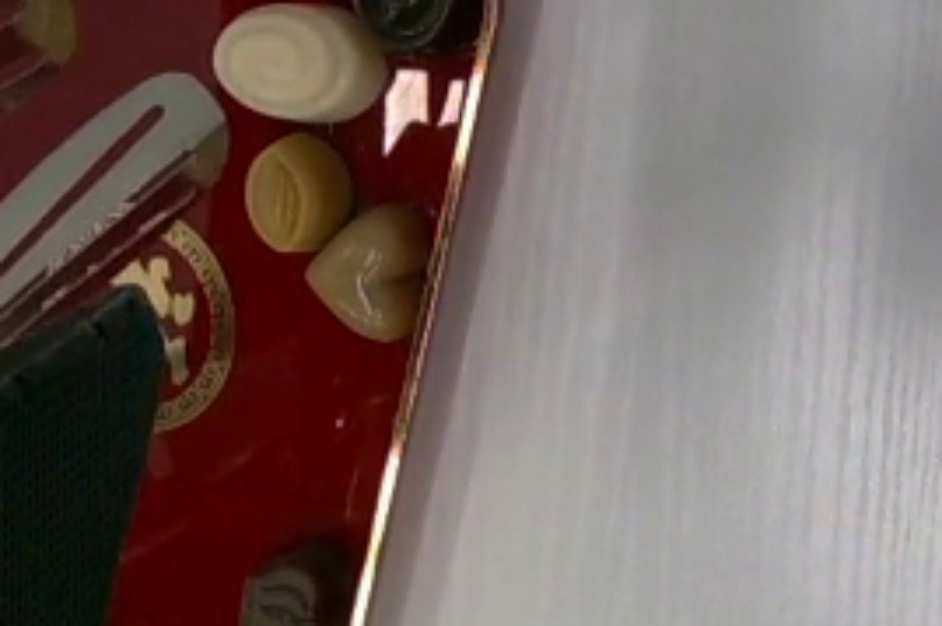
distance camera to the red tray:
12.5 in
the tan heart seen at (372, 260) width:
1.0 in
viewer distance to the tan heart seen at (372, 260):
11.5 in
